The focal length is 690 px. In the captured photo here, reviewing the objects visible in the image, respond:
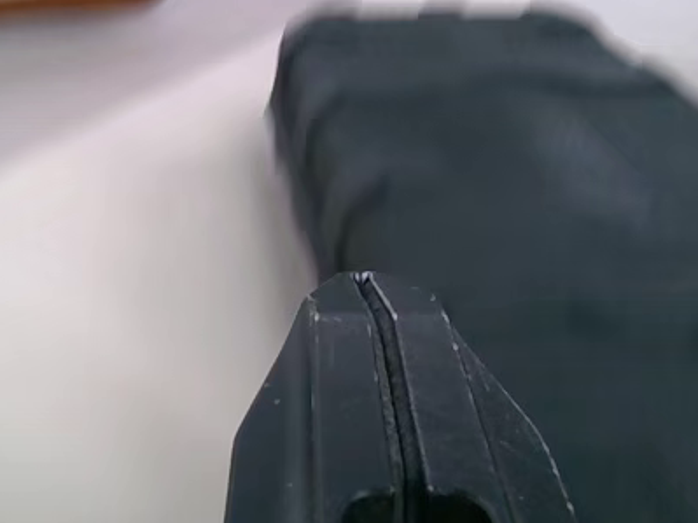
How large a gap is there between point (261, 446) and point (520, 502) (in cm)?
2.3

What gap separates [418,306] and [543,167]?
0.433 ft

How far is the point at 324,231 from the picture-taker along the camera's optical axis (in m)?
0.188

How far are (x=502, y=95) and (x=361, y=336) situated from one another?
0.175 meters

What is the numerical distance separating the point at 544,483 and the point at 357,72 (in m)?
0.192

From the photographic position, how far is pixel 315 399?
0.212 feet

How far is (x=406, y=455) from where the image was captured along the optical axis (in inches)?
2.43

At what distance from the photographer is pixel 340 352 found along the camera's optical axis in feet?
0.231

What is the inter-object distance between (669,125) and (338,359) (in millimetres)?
194

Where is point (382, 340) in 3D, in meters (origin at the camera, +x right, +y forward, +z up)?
(0.003, 0.073, -0.008)

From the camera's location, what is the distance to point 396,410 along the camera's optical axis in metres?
0.065

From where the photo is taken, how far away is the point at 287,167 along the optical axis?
228 millimetres

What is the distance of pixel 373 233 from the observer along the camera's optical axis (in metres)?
0.172

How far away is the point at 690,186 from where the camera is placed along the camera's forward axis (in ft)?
0.650

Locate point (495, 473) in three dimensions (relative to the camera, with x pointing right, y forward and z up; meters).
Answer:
(0.013, 0.061, -0.019)

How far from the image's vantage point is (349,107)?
8.62 inches

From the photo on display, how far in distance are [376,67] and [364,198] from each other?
0.076 m

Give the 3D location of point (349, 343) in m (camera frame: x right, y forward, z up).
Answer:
(0.000, 0.072, -0.008)
